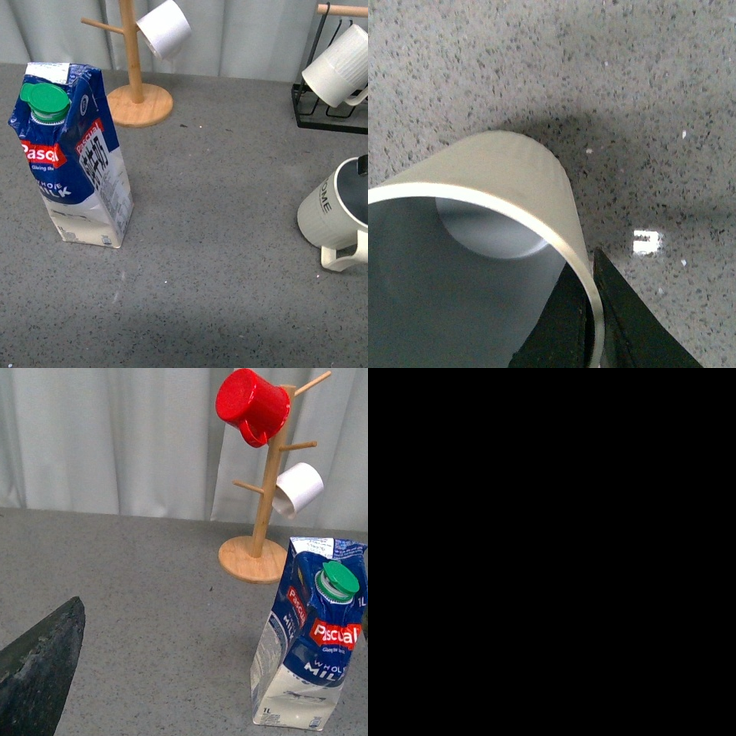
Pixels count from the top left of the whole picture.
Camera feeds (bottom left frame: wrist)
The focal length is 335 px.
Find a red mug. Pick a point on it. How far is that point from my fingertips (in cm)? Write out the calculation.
Where the fingertips would meet: pixel (223, 609), depth: about 10.2 cm
Red mug: pixel (250, 402), depth: about 39.1 cm
Ahead = object depth - fingertip depth = 39.1 - 10.2 = 28.9 cm
Right of the fingertips: about 6.1 cm
Down from the fingertips: about -19.1 cm
Total distance = sqrt(ahead^2 + right^2 + down^2) = sqrt(28.9^2 + 6.1^2 + (-19.1)^2) = 35.2 cm
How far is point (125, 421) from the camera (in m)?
0.628
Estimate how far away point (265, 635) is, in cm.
36.7
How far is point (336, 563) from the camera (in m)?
0.268
